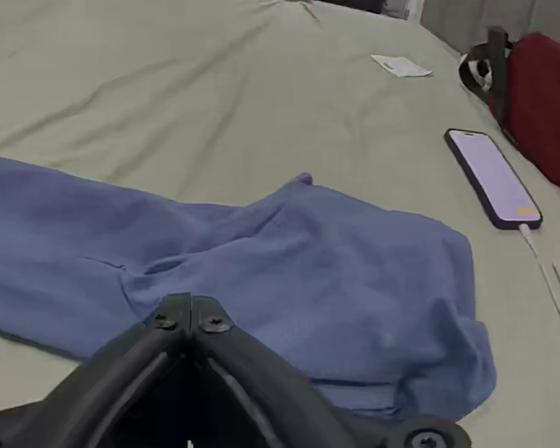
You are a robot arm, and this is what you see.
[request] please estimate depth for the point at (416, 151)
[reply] 0.378 meters.
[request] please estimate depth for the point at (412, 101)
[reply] 0.470 meters.
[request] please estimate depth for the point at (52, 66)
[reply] 0.354 meters.
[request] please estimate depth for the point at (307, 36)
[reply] 0.595 meters.
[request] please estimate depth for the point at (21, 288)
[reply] 0.156 meters.
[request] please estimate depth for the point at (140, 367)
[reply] 0.074 meters.
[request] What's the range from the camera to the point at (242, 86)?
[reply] 0.404 meters.
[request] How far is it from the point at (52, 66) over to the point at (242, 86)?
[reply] 0.264 meters.
